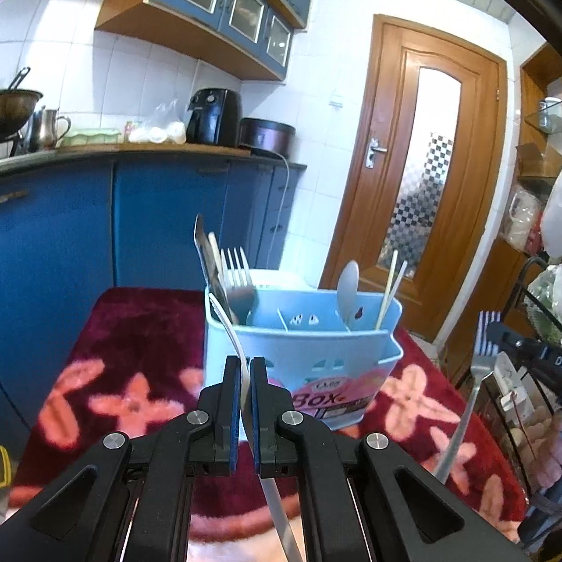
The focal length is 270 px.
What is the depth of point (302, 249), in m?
1.679
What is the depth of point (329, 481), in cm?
5.2
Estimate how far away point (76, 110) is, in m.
0.673
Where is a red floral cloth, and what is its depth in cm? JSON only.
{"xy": [133, 374], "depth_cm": 29.4}
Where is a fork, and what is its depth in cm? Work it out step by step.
Pixel: (237, 283)
Opposite edges: (224, 289), (252, 281)
Size in the image = √((252 − 224)² + (289 − 281)²) = 29 px
Actual size ≈ 2.3 cm
Depth = focal length × actual size ÷ size in the image = 270 × 2.3 ÷ 29 = 21.4 cm
